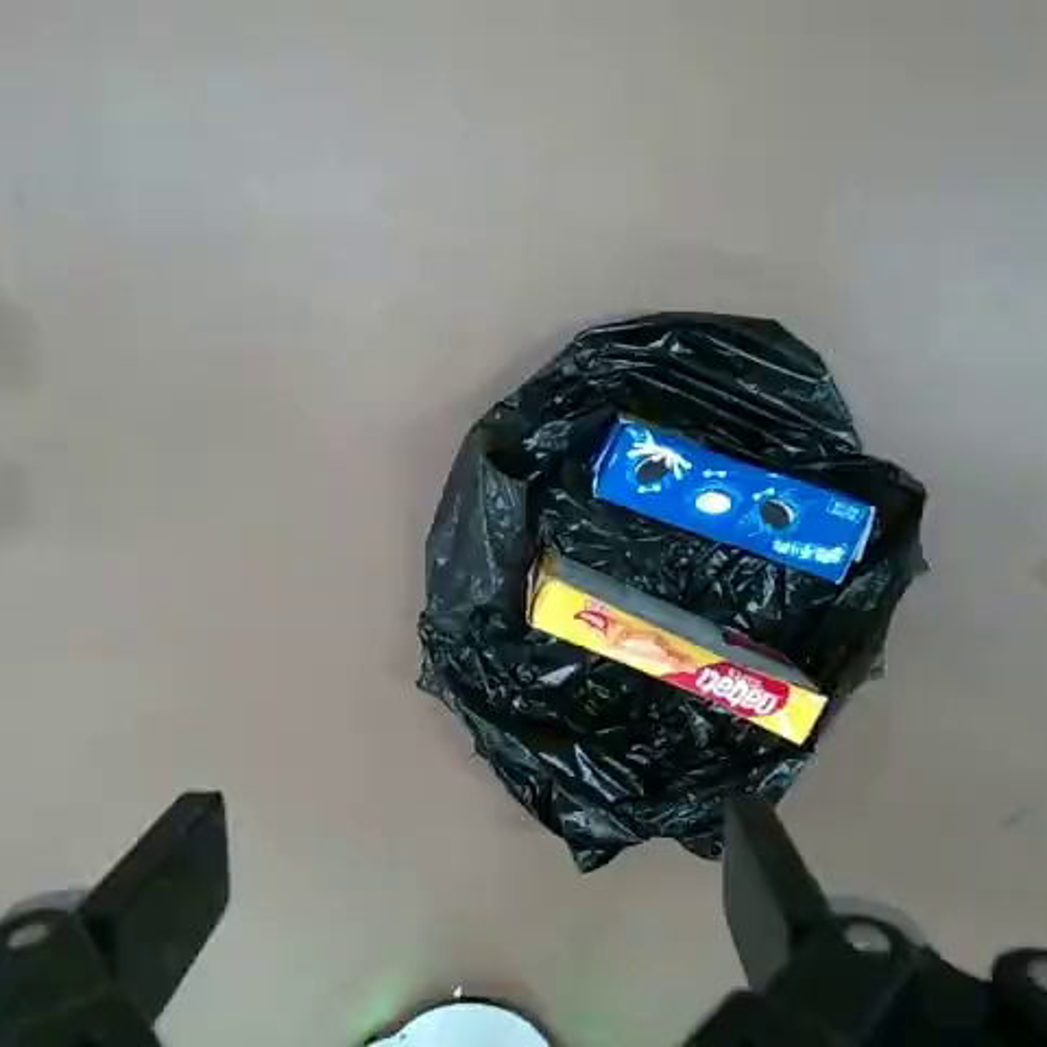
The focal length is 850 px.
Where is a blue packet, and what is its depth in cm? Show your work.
Location: (810, 528)
Opposite edges: (601, 453), (864, 549)
Size in the image = sqrt((864 - 601)**2 + (549 - 453)**2) = 280 px
Physical size ~ 18.2 cm
Distance = focal length * physical size / size in the image = 850 * 18.2 / 280 = 55.2 cm
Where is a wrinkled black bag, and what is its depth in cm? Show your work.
Location: (616, 757)
Opposite edges: (477, 750), (844, 408)
Size in the image = sqrt((844 - 477)**2 + (750 - 408)**2) = 502 px
Physical size ~ 33.8 cm
Distance = focal length * physical size / size in the image = 850 * 33.8 / 502 = 57.2 cm
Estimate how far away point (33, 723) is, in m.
0.643
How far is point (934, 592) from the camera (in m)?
0.620
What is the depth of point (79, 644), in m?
0.626
